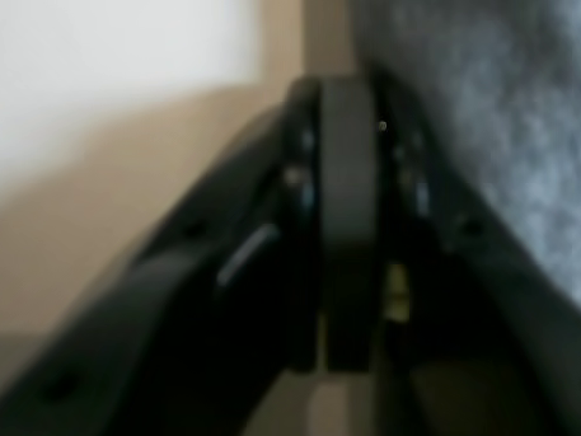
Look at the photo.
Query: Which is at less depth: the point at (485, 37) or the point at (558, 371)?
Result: the point at (558, 371)
